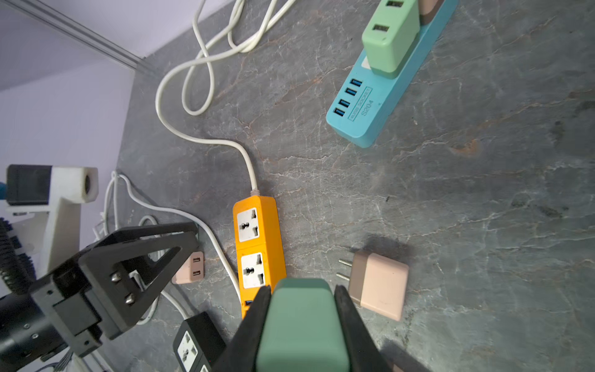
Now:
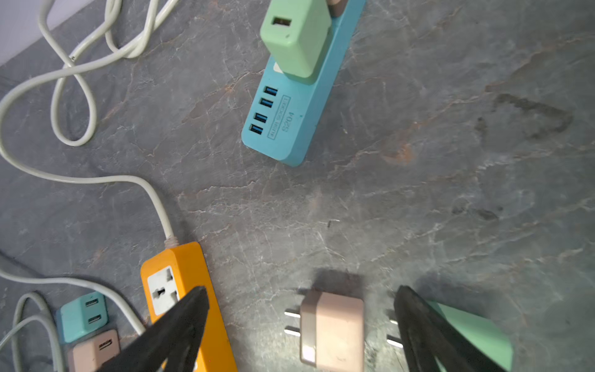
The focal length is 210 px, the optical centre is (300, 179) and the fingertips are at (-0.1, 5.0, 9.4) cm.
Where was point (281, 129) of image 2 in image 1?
[360, 113]
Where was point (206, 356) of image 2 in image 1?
[272, 279]
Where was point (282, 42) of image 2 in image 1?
[378, 43]
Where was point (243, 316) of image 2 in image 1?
[301, 261]
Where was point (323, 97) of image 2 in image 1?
[401, 91]
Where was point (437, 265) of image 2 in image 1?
[487, 249]
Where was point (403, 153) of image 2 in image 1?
[469, 147]
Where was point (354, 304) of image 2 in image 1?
[401, 265]
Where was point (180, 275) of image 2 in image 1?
[262, 216]
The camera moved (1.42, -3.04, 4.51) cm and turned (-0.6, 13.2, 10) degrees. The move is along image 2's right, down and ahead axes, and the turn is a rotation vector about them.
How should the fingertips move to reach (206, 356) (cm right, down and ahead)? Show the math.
In image 1: (272, 279)
Lens distortion: small
With the camera's turn undone = (272, 279) rotated by (0.6, -13.2, -10) degrees = (240, 289)
Disparity in y = 289 − 356 = -67 px
Pixels from centre = 289 − 179 = 110 px
Depth = (focal length × move down − pixels from centre × move ahead) ÷ disparity = (210 × (-3.04) − 110 × 4.51) ÷ (-67) = (-638.4 − 496.1) ÷ (-67) = -1134.5 ÷ (-67) = 16.9 cm
Right of the camera ≈ -7.6 cm
Down from the camera ≈ 13.5 cm
Offset = (right, down, depth) − fingertips = (-7.6, 13.5, 16.9) − (-0.1, 5.0, 9.4) = (-7.5, 8.5, 7.5) cm
Would the fingertips close on that exact spot? no
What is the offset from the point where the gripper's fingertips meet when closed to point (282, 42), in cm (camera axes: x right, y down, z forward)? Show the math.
In image 1: (378, 43)
Lens distortion: small, but non-square pixels can throw off triangulation
Estimated depth ≈ 11.7 cm
Right of the camera ≈ -1.0 cm
Down from the camera ≈ -7.2 cm
Offset = (right, down, depth) − fingertips = (-1.0, -7.2, 11.7) − (-0.1, 5.0, 9.4) = (-0.9, -12.2, 2.3) cm
Would the fingertips close on that exact spot? no
